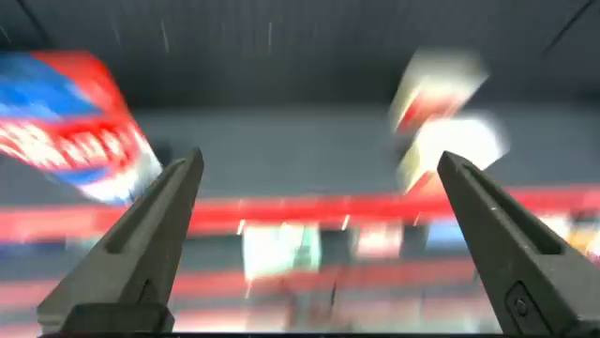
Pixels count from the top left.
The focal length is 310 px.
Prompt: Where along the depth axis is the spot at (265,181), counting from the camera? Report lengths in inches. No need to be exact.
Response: The spot at (265,181) sits about 15 inches away.

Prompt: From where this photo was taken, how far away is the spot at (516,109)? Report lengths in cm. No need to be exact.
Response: The spot at (516,109) sits about 45 centimetres away.

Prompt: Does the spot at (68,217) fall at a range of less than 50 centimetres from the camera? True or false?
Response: true

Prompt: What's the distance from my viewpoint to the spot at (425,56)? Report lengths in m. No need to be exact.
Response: The spot at (425,56) sits about 0.39 metres away.

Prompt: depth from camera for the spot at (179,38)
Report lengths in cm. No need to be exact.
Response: Roughly 50 centimetres from the viewpoint.

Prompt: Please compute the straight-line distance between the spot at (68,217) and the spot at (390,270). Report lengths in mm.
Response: Close to 669 millimetres.

